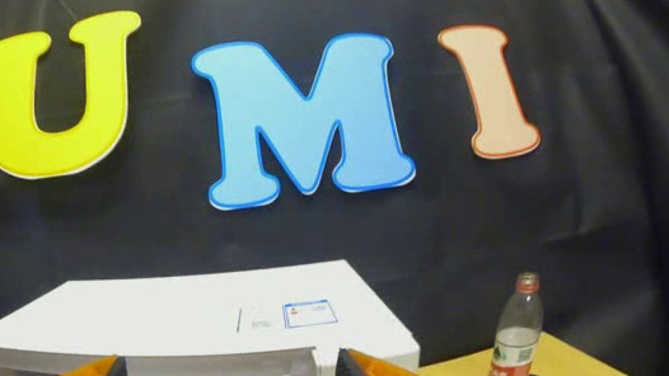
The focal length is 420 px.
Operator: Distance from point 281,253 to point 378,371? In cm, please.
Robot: 53.5 centimeters.
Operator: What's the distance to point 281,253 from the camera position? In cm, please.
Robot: 65.6 centimeters.
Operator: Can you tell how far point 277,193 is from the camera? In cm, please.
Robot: 65.4 centimeters.
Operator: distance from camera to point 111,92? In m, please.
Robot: 0.578 meters.
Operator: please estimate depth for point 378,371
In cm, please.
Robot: 13.3 centimeters.
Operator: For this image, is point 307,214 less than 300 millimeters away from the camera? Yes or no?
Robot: No.
